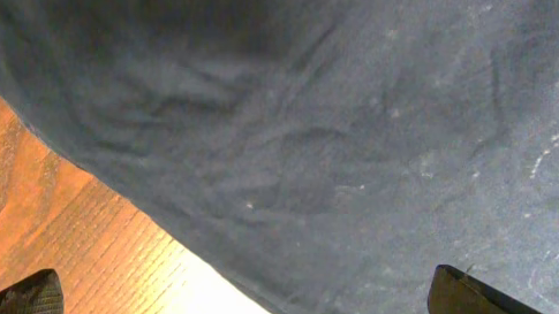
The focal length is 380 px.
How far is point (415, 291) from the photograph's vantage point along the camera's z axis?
21.2 centimetres

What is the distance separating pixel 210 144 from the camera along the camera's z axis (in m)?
0.181

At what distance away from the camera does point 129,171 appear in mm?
180

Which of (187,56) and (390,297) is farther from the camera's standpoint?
(390,297)

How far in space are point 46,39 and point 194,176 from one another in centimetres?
9.3

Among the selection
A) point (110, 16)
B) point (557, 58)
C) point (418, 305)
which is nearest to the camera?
point (110, 16)

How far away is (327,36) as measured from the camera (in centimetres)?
17.5

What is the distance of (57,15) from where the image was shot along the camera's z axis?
160 mm

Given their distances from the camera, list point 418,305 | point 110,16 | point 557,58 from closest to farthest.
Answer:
point 110,16 < point 557,58 < point 418,305

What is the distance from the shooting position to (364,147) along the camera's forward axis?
0.623 feet

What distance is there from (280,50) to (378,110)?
56mm

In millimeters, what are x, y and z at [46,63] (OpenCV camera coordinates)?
(-108, -44, 164)

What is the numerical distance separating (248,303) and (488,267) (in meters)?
0.132

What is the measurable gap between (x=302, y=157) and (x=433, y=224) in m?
0.080

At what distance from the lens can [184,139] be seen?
17.9cm

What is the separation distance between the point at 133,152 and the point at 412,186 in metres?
0.141

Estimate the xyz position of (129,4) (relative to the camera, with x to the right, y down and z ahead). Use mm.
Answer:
(-67, -69, 162)

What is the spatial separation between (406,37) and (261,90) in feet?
0.234

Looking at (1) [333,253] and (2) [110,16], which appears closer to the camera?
(2) [110,16]

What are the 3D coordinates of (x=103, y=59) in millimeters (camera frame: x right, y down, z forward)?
(-82, -46, 166)

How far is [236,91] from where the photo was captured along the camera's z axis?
17.6 centimetres

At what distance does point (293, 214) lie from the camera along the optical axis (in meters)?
0.194
